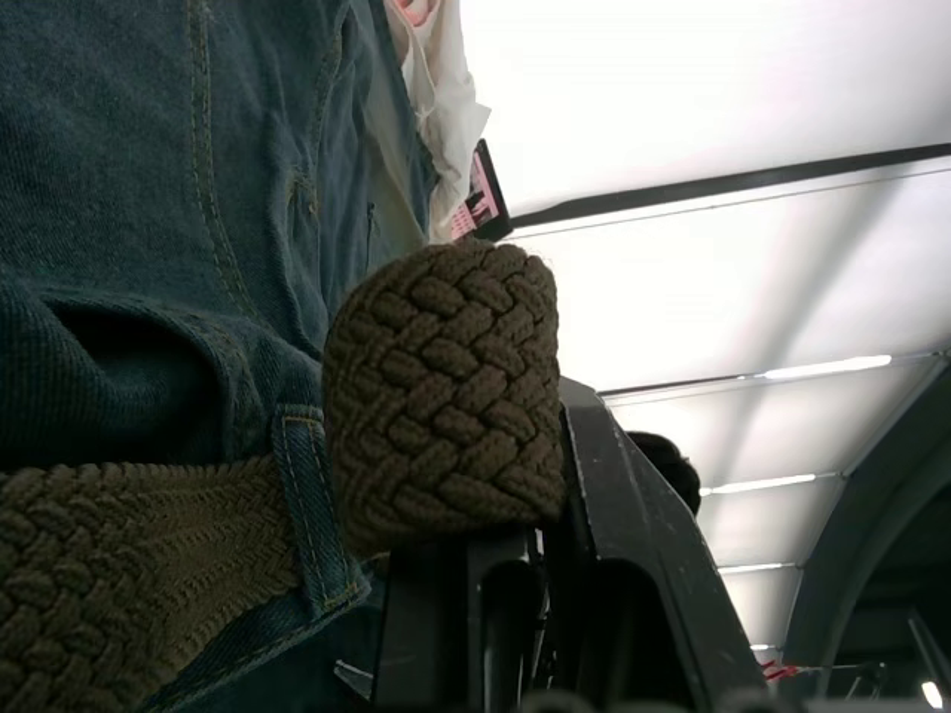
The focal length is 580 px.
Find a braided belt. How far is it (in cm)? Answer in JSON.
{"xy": [446, 386], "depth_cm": 6.6}
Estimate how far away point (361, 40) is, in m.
0.34
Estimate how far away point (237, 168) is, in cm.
19.6
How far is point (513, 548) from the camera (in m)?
0.06
